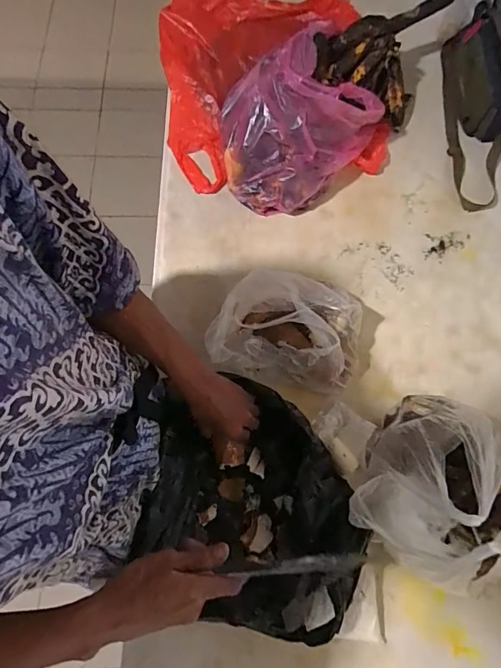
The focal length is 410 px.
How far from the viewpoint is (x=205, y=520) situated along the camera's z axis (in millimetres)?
605

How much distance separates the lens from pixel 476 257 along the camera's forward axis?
0.798 meters

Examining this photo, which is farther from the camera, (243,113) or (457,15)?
(457,15)

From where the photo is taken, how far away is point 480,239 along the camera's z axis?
0.807m

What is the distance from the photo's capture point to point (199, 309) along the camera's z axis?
2.367 feet

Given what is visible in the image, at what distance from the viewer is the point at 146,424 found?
513 mm

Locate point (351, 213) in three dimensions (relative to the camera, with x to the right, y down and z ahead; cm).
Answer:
(20.2, -24.0, 82.4)

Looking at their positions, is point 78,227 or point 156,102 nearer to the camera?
point 78,227

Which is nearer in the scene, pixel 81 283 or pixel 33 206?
pixel 33 206

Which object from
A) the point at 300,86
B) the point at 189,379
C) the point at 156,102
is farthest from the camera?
the point at 156,102

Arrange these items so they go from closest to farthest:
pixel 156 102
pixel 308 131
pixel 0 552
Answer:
pixel 0 552 < pixel 308 131 < pixel 156 102

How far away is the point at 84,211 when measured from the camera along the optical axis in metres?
0.376

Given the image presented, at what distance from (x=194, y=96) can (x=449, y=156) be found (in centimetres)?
53.2

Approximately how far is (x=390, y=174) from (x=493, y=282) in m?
0.297

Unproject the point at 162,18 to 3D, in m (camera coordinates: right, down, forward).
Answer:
(-0.173, -0.623, 0.816)

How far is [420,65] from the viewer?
0.901 meters

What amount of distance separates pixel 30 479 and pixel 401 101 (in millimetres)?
925

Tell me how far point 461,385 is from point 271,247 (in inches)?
16.71

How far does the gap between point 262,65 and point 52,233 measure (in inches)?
24.84

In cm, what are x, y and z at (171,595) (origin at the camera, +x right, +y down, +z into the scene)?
(-7.6, 25.2, 39.8)

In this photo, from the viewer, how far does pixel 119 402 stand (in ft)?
1.292

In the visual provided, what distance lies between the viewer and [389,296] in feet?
2.543

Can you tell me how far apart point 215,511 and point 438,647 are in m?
0.377
